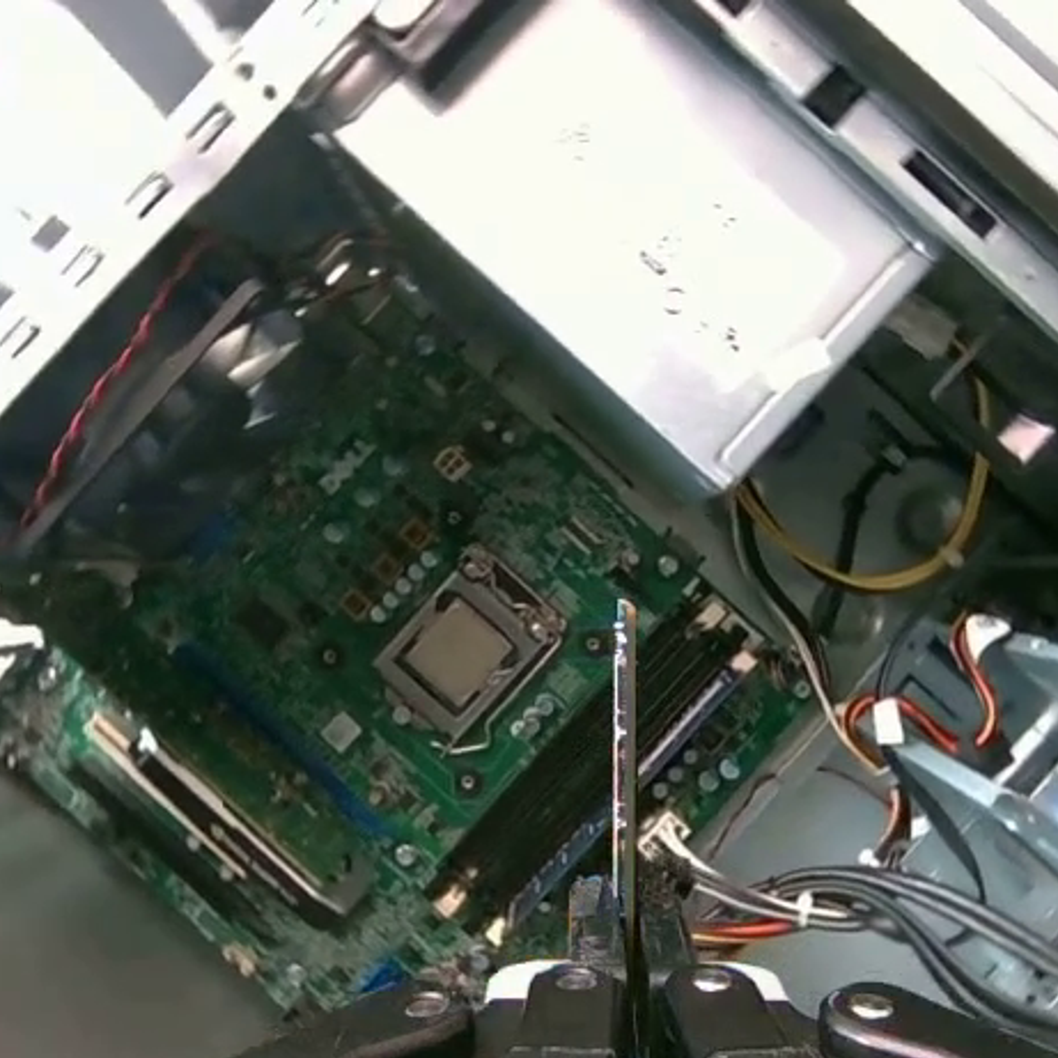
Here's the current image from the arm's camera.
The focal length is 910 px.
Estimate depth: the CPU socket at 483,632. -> around 36.0 cm
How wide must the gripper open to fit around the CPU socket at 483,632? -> around 6.6 cm
